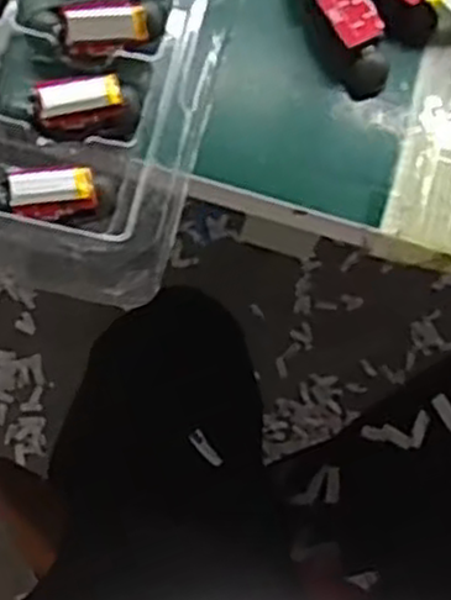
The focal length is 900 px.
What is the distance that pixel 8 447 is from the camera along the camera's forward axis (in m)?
1.08

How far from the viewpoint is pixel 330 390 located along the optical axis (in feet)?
3.75

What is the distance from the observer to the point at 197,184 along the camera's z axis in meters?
0.42

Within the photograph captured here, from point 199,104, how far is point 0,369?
75.9 cm

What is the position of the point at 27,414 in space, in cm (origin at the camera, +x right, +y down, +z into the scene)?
(-24.6, 14.2, 109.6)

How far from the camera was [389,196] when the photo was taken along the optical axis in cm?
42.5

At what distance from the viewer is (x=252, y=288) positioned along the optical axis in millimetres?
1181

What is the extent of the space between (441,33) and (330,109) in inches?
2.49

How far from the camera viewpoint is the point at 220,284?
1.18 m

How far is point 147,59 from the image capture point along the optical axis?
1.327 feet

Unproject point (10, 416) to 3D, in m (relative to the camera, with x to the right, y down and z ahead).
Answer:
(-0.266, 0.145, 1.091)

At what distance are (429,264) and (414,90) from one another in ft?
0.27

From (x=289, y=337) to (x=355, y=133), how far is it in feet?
2.45

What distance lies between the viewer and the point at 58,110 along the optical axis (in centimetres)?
39.7

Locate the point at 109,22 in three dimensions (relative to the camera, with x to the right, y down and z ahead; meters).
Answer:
(-0.052, -0.121, 0.404)

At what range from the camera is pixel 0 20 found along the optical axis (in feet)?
1.32
